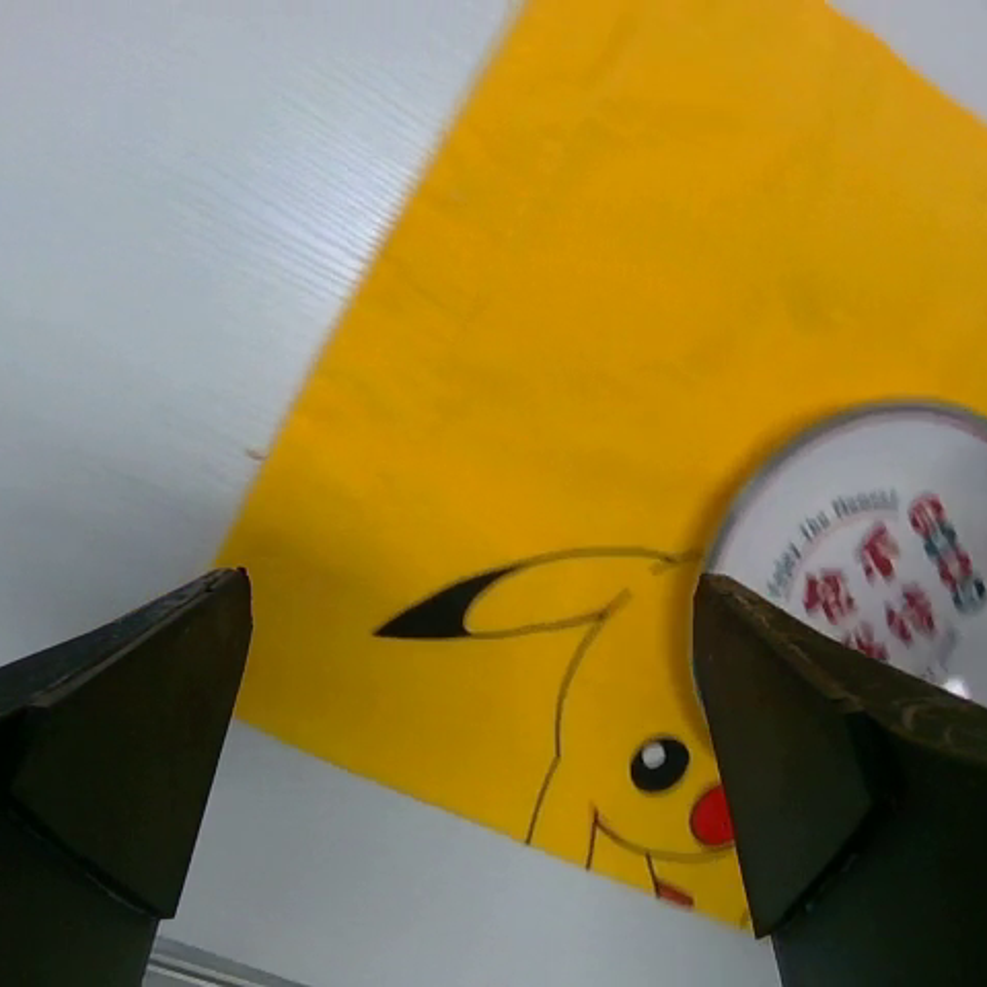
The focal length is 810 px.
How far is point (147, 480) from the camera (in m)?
0.318
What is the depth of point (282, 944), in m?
0.358
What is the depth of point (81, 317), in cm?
30.6
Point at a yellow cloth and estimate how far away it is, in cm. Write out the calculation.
Position in the image: (698, 227)
Edges: (527, 838), (946, 100)
Apparent size = sqrt((946 - 527)^2 + (838 - 100)^2) = 849 px
True size: about 38.6 cm
Depth = focal length * true size / apparent size = 810 * 38.6 / 849 = 36.8 cm
